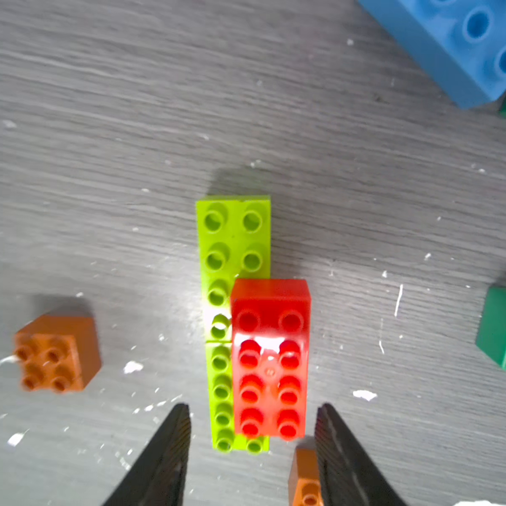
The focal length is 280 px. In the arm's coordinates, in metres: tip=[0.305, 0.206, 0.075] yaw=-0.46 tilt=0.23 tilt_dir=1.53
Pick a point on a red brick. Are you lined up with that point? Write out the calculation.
Red brick: pixel (269, 373)
Going straight down, the gripper lands at: (265, 370)
Error right in the picture ≈ 0.002 m
Error up in the picture ≈ -0.001 m
Picture right, in the arm's axes = (cos(yaw), sin(yaw)) = (cos(-0.46), sin(-0.46)) = (0.896, -0.444)
Picture up, in the arm's axes = (-sin(yaw), cos(yaw)) = (0.444, 0.896)
Move = error right × picture right + error up × picture up = 0.002 × (0.896, -0.444) + (-0.001) × (0.444, 0.896) = (0.001, -0.002) m
Goal = tip + move = (0.305, 0.206) + (0.001, -0.002) = (0.306, 0.204) m
Distance to move = √(0.001² + (-0.002)²) = 0.002 m
Lined up (within 0.02 m)? 0.002 < 0.02, so yes
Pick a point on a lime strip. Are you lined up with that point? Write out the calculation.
Lime strip: pixel (233, 244)
Going straight down, the gripper lands at: (265, 370)
Error right in the picture ≈ -0.016 m
Error up in the picture ≈ 0.046 m
Picture right, in the arm's axes = (cos(yaw), sin(yaw)) = (cos(-0.46), sin(-0.46)) = (0.896, -0.444)
Picture up, in the arm's axes = (-sin(yaw), cos(yaw)) = (0.444, 0.896)
Move = error right × picture right + error up × picture up = -0.016 × (0.896, -0.444) + 0.046 × (0.444, 0.896) = (0.006, 0.048) m
Goal = tip + move = (0.305, 0.206) + (0.006, 0.048) = (0.311, 0.254) m
Distance to move = √(0.006² + 0.048²) = 0.048 m
Lined up (within 0.02 m)? 0.048 ≥ 0.02, so no
